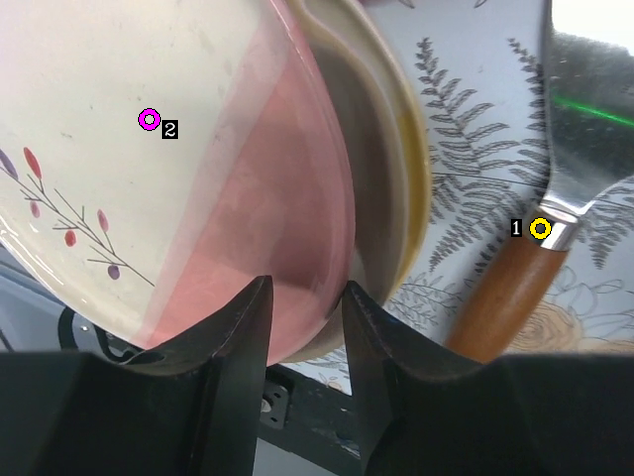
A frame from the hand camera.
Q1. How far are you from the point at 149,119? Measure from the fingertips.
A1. about 10.7 centimeters

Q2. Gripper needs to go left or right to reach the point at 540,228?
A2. right

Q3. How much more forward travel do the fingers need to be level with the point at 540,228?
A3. about 1.2 centimeters

